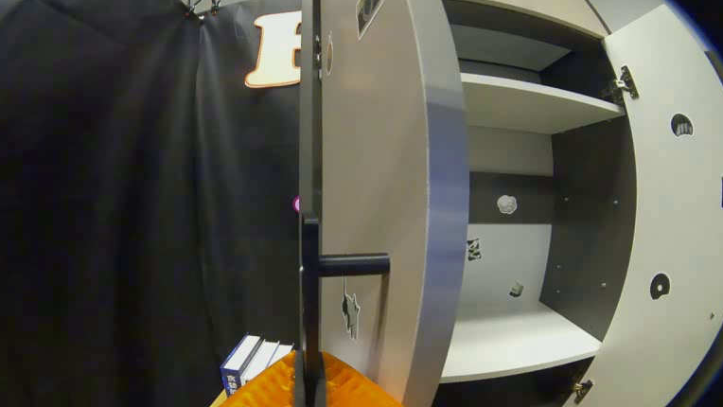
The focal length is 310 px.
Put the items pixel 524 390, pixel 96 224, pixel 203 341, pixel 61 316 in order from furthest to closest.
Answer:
pixel 203 341, pixel 524 390, pixel 96 224, pixel 61 316

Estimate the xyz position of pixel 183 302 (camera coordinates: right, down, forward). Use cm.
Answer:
(-45.4, 29.1, 64.4)

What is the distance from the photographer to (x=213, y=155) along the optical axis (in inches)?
29.61

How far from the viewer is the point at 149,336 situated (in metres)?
0.50

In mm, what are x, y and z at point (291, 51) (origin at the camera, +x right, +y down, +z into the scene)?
(-168, -472, 711)

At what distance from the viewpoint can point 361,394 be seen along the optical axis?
0.09 m

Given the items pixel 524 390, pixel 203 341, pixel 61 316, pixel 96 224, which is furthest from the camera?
pixel 203 341

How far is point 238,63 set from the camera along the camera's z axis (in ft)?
2.43

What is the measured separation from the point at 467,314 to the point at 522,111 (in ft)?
1.55

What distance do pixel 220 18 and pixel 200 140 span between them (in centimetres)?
50.4

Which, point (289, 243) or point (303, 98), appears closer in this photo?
point (303, 98)

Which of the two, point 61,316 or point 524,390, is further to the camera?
point 524,390

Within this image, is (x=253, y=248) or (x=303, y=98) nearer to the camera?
(x=303, y=98)

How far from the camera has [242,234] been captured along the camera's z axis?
2.513 feet

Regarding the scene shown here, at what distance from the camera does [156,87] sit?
56.0 cm

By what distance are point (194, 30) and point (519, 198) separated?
105.8 cm

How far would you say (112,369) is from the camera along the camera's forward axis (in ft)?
1.16

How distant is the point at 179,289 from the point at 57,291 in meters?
0.37

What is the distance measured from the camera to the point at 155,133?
1.886ft

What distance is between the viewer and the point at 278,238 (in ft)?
2.52

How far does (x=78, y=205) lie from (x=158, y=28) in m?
0.55

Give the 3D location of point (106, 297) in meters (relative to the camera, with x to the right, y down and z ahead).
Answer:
(-0.471, 0.198, 0.391)

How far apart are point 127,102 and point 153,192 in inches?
9.69
